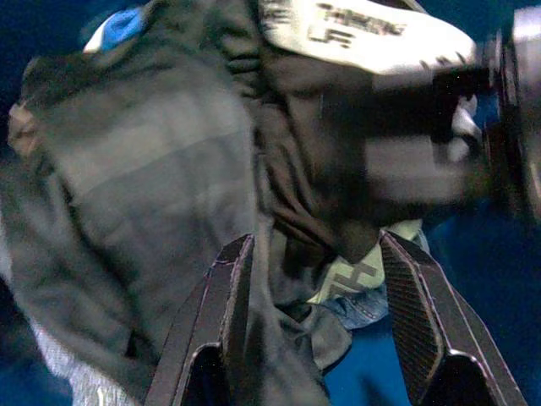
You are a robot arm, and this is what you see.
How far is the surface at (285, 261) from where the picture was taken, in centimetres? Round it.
approx. 22 cm

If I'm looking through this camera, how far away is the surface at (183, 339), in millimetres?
approx. 70 mm

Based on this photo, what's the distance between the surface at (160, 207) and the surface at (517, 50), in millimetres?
approx. 145 mm

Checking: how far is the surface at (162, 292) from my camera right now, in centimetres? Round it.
approx. 15 cm

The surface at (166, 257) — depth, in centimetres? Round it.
approx. 16 cm

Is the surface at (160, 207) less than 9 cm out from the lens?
no

